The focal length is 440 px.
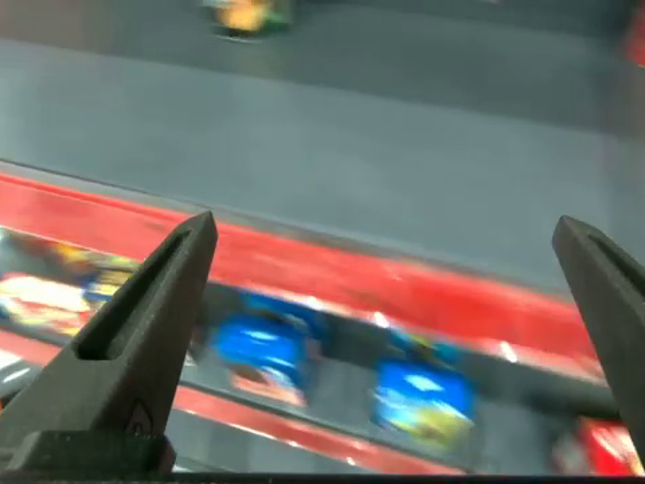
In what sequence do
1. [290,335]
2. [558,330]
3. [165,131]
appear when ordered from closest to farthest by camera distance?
[558,330] → [165,131] → [290,335]

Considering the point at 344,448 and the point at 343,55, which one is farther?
the point at 344,448

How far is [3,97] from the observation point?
12.80 inches

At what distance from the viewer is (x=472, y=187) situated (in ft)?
0.87

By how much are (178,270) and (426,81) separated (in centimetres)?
28.9

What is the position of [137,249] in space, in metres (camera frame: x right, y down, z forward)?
(-0.108, 0.004, 0.273)

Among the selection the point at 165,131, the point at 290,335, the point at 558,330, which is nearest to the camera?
the point at 558,330

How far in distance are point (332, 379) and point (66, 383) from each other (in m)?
0.52

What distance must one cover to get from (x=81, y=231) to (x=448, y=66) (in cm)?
28.4

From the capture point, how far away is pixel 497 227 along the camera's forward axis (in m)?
0.24

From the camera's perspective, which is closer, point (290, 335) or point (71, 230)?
point (71, 230)

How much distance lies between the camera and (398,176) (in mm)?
275

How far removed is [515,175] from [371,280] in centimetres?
11.6

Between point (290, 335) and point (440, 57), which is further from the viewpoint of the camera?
point (290, 335)

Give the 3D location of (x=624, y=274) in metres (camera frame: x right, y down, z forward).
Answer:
(0.068, 0.007, 0.094)

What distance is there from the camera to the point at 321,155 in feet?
0.95

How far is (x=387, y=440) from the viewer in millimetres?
519

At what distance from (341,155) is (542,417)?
443 mm

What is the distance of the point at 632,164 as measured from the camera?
0.27 m

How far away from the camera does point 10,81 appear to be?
1.104 ft

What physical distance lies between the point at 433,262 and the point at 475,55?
209 millimetres

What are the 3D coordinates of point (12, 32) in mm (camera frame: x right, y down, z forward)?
(-247, -168, 379)

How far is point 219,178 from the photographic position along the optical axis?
278 mm
